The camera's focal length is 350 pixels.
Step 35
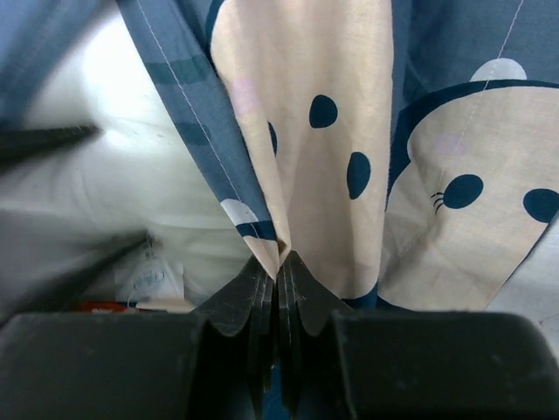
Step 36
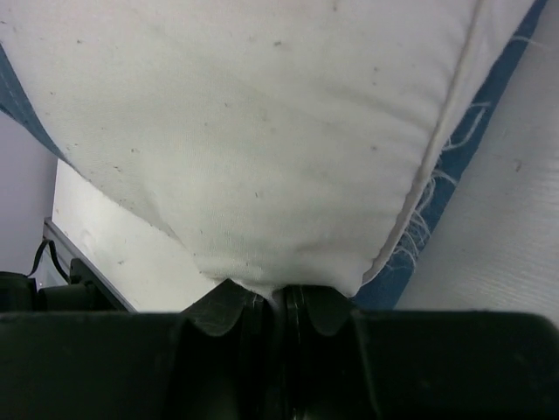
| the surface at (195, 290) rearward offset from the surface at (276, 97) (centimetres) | 20.5 |
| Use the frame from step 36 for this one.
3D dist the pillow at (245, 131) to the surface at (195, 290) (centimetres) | 23.3 |
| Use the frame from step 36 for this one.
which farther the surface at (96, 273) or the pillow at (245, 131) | surface at (96, 273) |
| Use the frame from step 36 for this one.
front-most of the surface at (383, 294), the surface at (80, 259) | surface at (383, 294) |
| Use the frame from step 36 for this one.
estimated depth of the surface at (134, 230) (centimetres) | 39.7 |
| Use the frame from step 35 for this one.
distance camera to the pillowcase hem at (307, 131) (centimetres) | 15.2 |
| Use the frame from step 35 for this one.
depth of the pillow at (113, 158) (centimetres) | 15.8 |
